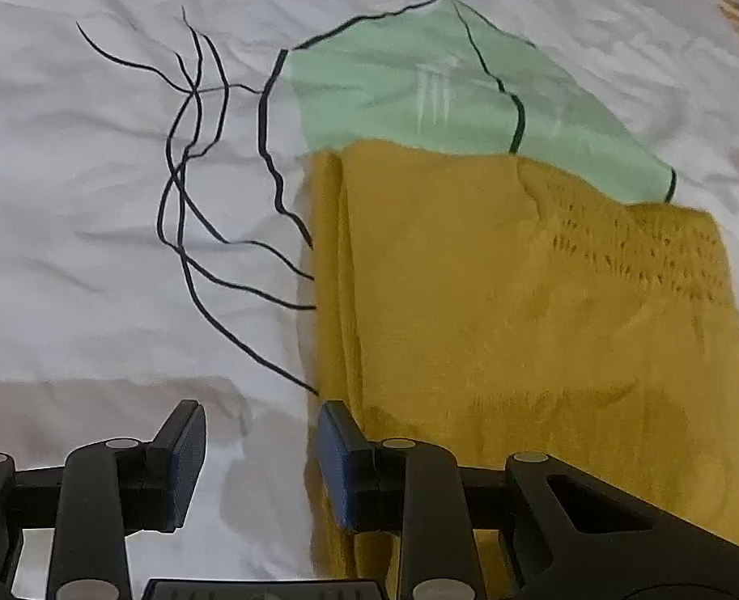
How far does the camera sit from pixel (x=467, y=206)? -> around 25.9 cm
How far back from the lens is pixel (x=65, y=122)? -> around 23.2 cm
What depth does the camera see pixel (x=36, y=214) at? -> around 20.5 cm
Work out how far pixel (x=138, y=158) is from the camera's viewpoint. -> around 23.6 cm
Distance of pixel (x=145, y=289) from the lens? -> around 20.7 cm
Which sits further from the lens, pixel (x=133, y=489) or pixel (x=530, y=81)? -> pixel (x=530, y=81)
How far is it from pixel (x=530, y=81) over to pixel (x=138, y=158)? -> around 24.8 cm
